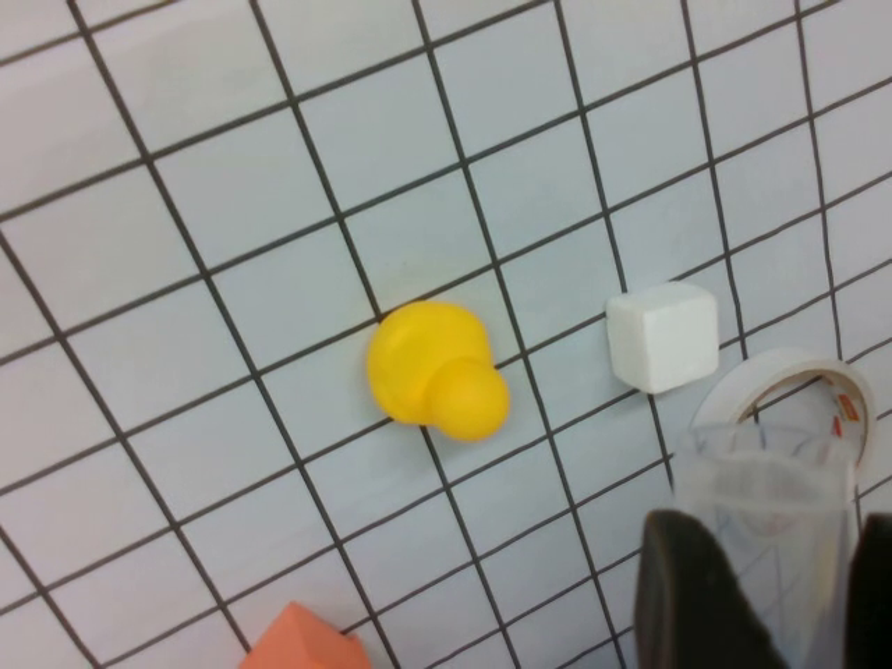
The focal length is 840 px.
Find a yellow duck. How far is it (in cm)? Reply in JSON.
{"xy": [435, 377], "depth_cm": 35.7}
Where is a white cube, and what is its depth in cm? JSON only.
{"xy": [661, 326], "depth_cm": 40.4}
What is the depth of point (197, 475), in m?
0.37
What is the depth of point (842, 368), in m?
0.46
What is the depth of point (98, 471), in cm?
35.2
